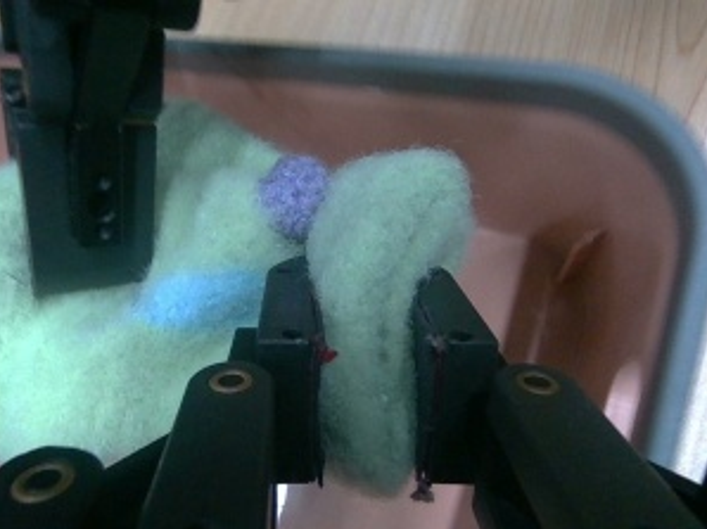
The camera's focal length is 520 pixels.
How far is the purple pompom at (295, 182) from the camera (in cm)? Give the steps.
Real span ≈ 1.6 cm
Endpoints: (275, 226), (307, 157)
Apparent span = √((307 - 275)² + (226 - 157)²) = 76 px
Distance from the camera = focal length · real span / apparent span = 520 · 1.6 / 76 = 10.9 cm
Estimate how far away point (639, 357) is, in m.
0.110
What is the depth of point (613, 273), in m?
0.141
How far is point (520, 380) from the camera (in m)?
0.071
